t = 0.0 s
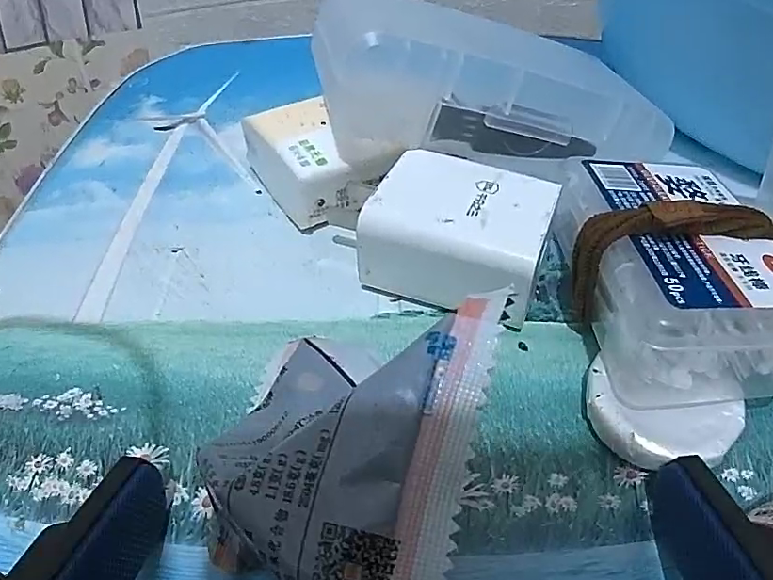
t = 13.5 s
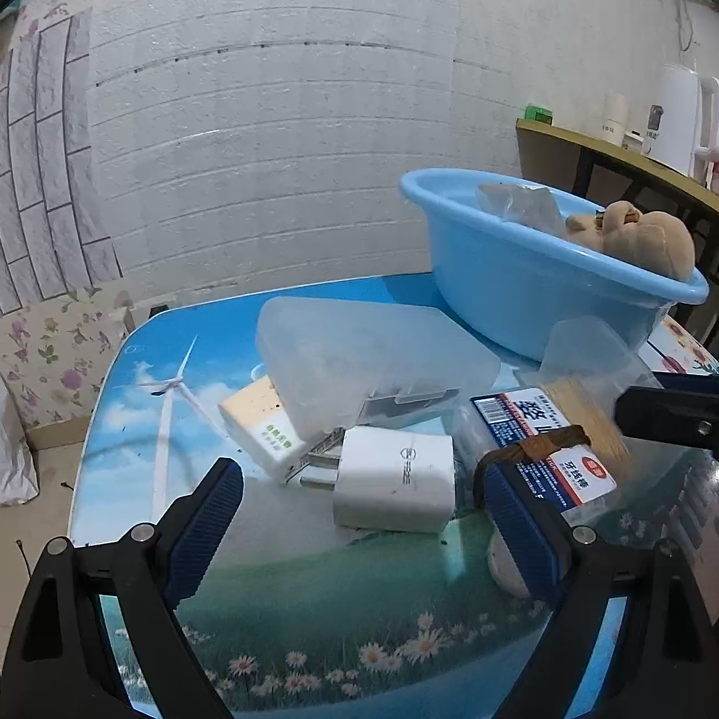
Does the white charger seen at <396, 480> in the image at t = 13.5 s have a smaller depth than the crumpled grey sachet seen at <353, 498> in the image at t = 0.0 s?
Nope.
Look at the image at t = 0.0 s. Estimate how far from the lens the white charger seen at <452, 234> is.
About 0.134 m.
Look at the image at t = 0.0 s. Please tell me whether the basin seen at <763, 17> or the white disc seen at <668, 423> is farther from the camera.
The basin.
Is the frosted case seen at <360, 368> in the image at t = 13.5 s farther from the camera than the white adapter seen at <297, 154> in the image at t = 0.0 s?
Nope.
